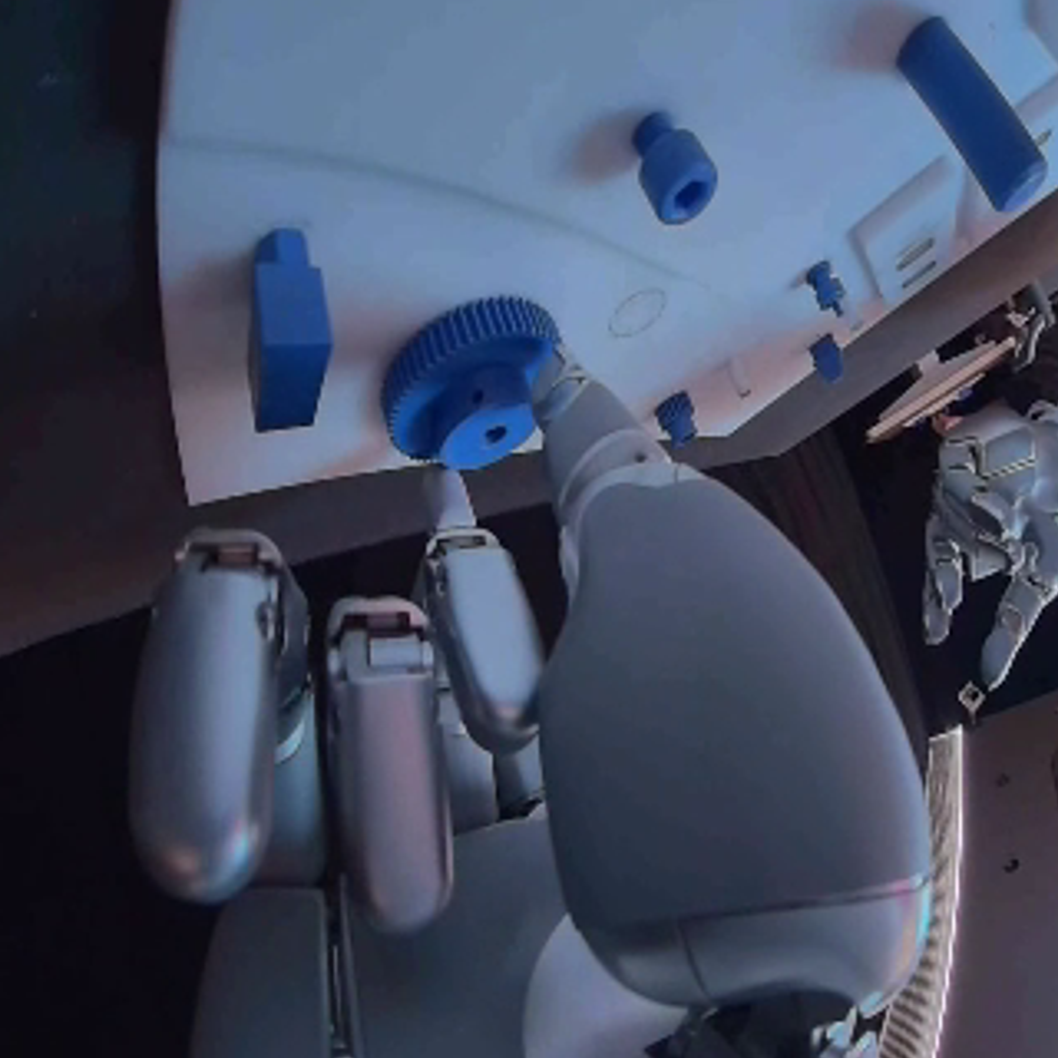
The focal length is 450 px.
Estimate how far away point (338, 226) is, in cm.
7.1
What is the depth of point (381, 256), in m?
0.083
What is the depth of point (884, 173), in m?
0.119
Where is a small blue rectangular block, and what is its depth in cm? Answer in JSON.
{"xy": [289, 342], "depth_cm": 6.1}
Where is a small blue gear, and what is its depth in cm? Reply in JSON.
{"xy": [461, 391], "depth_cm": 11.8}
